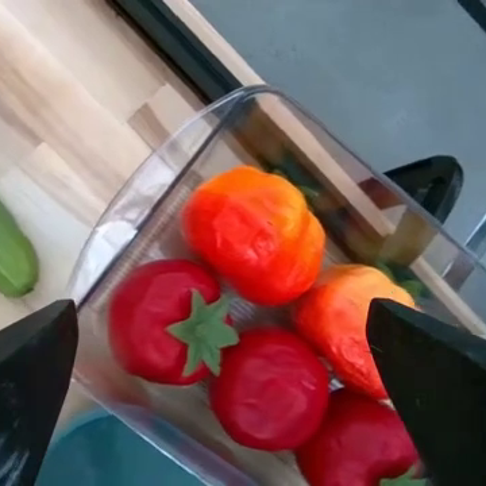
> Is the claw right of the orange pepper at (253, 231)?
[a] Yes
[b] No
b
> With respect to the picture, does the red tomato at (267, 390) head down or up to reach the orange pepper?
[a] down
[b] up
b
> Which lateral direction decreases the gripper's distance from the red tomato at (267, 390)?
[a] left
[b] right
b
